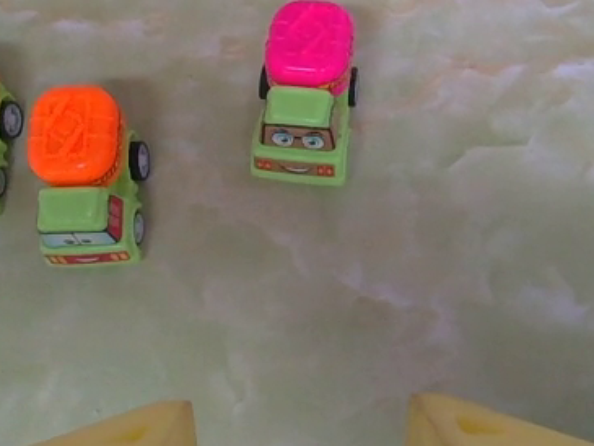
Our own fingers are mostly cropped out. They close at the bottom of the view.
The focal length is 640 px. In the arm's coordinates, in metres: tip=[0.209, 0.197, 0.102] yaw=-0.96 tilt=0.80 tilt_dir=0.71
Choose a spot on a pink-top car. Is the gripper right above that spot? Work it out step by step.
Pink-top car: pixel (305, 111)
Going straight down, the gripper lands at: (336, 422)
Error right in the image ≈ -0.003 m
Error up in the image ≈ 0.083 m
Image right, in the arm's axes = (cos(yaw), sin(yaw)) = (cos(-0.96), sin(-0.96)) = (0.574, -0.819)
Image up, in the arm's axes = (-sin(yaw), cos(yaw)) = (0.819, 0.574)
Move = error right × image right + error up × image up = -0.003 × (0.574, -0.819) + 0.083 × (0.819, 0.574) = (0.066, 0.050) m
Target = tip + move = (0.209, 0.197) + (0.066, 0.050) = (0.275, 0.247) m
Distance to move = √(0.066² + 0.050²) = 0.083 m
Lined up (within 0.02 m)? 0.083 ≥ 0.02, so no
